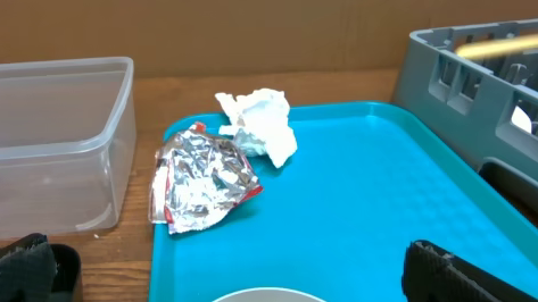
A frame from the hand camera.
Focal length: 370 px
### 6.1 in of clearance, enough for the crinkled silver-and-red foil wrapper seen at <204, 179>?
Yes

